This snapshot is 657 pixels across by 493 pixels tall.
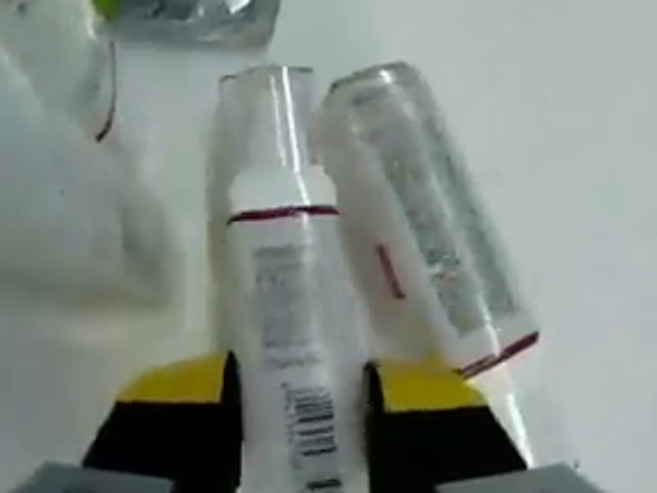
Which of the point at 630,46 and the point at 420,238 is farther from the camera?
the point at 630,46

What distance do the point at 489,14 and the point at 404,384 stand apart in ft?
0.436

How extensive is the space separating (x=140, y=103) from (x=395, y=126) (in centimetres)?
8.3

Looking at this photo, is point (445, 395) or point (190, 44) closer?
point (445, 395)

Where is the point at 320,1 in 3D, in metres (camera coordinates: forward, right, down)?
(0.153, -0.002, -0.086)

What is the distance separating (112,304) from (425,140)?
3.95 inches

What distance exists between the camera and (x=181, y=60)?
0.147 m

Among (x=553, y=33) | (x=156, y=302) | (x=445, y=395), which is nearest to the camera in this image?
(x=445, y=395)

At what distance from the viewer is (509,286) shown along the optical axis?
0.111m

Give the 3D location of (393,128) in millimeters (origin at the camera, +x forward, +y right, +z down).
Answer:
(123, 17, -31)

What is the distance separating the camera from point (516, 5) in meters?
0.157

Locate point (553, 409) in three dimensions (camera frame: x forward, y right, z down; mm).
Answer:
(131, 68, 53)

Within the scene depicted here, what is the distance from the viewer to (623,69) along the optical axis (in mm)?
154

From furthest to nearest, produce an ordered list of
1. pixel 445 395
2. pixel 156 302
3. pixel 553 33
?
pixel 553 33
pixel 156 302
pixel 445 395

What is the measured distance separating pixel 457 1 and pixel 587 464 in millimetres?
168

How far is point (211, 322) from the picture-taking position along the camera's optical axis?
0.132m

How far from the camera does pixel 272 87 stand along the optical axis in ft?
0.415

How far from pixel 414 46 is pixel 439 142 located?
50 millimetres

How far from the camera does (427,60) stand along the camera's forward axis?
5.92 inches

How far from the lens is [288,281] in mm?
109

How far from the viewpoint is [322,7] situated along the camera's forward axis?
6.01 inches

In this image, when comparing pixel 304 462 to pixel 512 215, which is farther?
pixel 512 215

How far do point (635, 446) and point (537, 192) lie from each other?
96 millimetres
